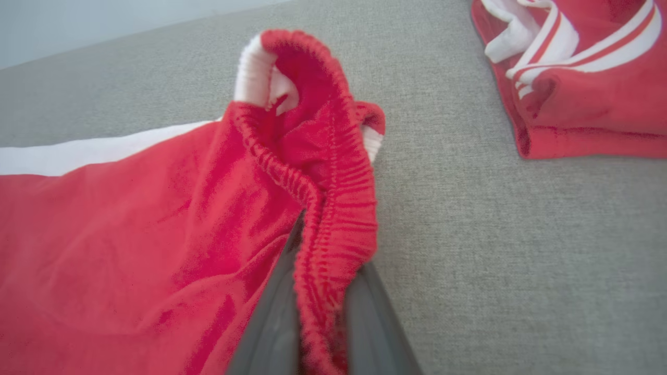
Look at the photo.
**Question:** Give the depth of the spot at [428, 157] relative to the camera.
**Answer:** around 14.0 centimeters

**Question:** How far from the spot at [394, 235] is the spot at [476, 272]?
**Answer:** around 4.0 centimeters

**Question:** What distance separates the spot at [515, 47] from the camera?
**Answer:** around 13.8 centimeters

**Question:** Checking: how far is the spot at [394, 235] from my camera right now?
**Answer:** around 12.6 centimeters

**Question:** Measure the straight-line distance from the spot at [428, 157] to the spot at [429, 82].
**Answer:** around 5.9 centimeters

